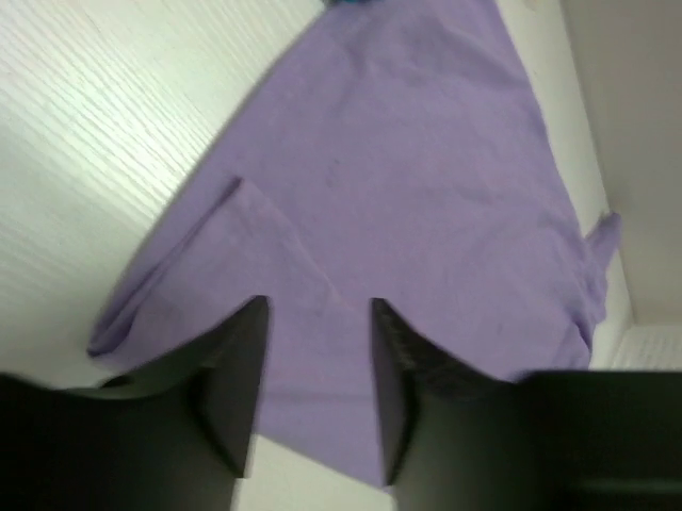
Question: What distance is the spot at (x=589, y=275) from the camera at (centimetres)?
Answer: 54.9 centimetres

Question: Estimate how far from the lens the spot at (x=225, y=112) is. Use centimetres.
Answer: 20.1 centimetres

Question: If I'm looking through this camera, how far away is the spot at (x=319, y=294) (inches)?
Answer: 10.0 inches

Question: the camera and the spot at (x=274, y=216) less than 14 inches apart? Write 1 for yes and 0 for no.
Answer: 1

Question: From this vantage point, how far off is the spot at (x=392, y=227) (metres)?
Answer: 0.292 metres

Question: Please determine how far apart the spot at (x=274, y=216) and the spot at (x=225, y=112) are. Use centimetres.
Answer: 5.8 centimetres

